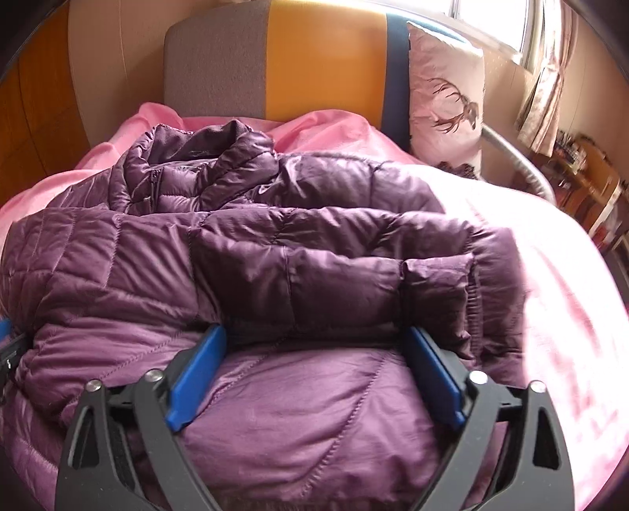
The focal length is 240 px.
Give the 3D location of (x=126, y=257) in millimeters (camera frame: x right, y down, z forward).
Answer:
(-99, -3, 100)

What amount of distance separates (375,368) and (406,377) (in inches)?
0.57

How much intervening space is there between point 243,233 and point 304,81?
2.393 feet

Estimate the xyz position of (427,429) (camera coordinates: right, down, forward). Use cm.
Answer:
(3.9, 5.7, 6.2)

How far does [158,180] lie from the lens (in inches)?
6.05

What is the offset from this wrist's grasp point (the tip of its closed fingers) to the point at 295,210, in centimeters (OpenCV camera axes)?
(-1.1, -6.5, 0.2)

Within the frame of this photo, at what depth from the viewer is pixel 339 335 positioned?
0.106 meters

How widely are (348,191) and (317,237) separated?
0.052 meters

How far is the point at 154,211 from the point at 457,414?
20.5 cm

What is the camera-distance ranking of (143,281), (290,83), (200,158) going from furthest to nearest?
1. (290,83)
2. (200,158)
3. (143,281)

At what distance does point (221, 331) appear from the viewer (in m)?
0.104

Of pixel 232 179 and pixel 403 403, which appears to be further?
pixel 232 179

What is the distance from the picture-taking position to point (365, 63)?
0.562m

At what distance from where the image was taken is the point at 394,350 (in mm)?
104

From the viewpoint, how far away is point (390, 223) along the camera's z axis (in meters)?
0.124

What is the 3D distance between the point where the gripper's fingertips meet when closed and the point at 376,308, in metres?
0.042

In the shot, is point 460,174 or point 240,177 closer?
point 240,177

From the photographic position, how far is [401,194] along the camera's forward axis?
0.508 ft

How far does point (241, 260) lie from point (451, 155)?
79.0 centimetres

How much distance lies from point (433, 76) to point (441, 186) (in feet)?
1.969

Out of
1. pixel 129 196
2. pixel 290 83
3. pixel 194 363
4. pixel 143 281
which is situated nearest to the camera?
pixel 194 363

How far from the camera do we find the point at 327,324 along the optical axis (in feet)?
0.340

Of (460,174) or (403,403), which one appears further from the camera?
(460,174)

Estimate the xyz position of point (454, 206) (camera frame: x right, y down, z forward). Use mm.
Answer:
(139, -55, 205)

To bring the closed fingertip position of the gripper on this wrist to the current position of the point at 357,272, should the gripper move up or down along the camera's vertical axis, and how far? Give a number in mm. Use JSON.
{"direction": "up", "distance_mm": 33}

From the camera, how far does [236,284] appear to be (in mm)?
106

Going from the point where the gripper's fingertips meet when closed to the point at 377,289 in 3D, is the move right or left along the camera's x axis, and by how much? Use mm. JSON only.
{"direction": "right", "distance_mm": 26}
